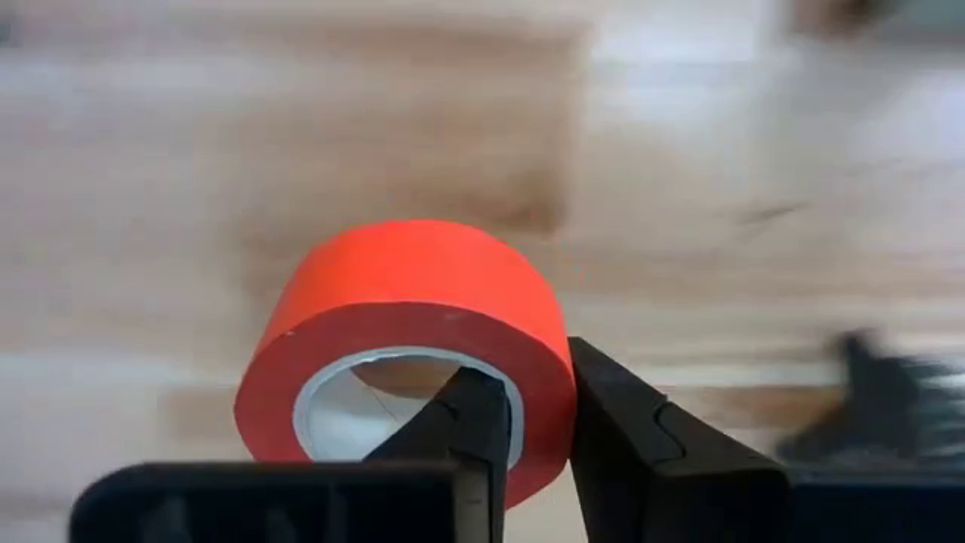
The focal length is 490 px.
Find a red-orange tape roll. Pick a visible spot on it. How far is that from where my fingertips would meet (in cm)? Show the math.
Where the fingertips would meet: at (531, 360), depth ~ 11.0 cm
Red-orange tape roll: at (416, 287), depth ~ 7.3 cm
Forward = object depth - fingertip depth = 7.3 - 11.0 = -3.7 cm
Right of the fingertips ~ -2.0 cm
Down from the fingertips ~ -1.7 cm
Distance = sqrt(forward**2 + right**2 + down**2) = sqrt((-3.7)**2 + (-2.0)**2 + (-1.7)**2) = 4.5 cm
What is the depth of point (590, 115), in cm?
10.3
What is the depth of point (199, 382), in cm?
12.3
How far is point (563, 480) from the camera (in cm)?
15.2
